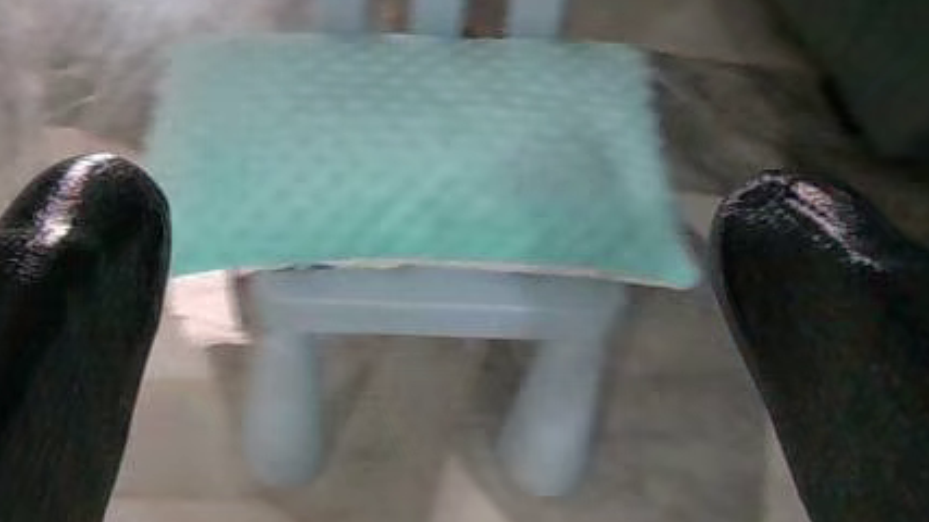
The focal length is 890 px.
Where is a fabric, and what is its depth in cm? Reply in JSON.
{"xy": [305, 148], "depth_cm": 67.2}
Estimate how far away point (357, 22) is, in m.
0.808
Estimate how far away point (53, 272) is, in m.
0.077
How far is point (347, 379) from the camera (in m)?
0.949
